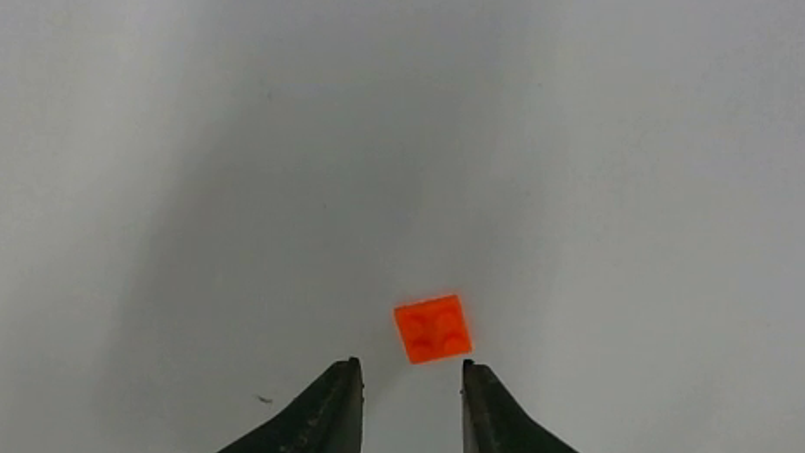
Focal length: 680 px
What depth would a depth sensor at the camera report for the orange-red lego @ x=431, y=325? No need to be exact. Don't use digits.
seventeen centimetres
